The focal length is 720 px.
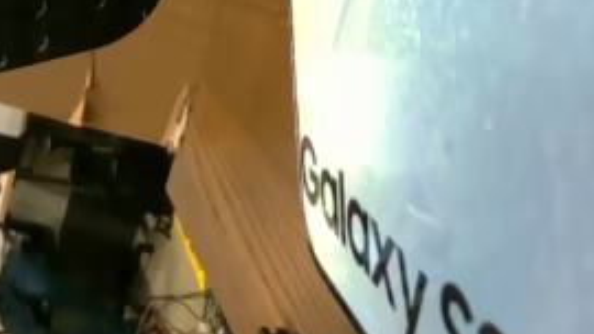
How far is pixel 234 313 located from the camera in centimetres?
64.6

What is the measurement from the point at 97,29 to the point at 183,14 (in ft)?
2.21

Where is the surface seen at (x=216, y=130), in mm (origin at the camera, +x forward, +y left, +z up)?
(794, 79, 36)

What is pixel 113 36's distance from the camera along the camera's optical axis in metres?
0.20

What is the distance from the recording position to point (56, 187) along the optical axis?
12.668 feet

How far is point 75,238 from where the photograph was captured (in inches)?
150.01

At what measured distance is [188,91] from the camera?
90.1cm

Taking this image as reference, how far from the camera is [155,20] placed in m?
0.85

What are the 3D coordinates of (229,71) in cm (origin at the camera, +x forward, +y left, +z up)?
(79.6, 6.5, 9.8)

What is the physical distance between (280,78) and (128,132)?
302 millimetres

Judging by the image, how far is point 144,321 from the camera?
3676 mm

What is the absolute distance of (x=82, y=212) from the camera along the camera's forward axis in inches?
152.41

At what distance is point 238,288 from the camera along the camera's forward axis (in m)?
0.65

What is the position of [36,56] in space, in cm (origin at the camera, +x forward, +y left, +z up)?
(20.1, 6.4, 2.7)
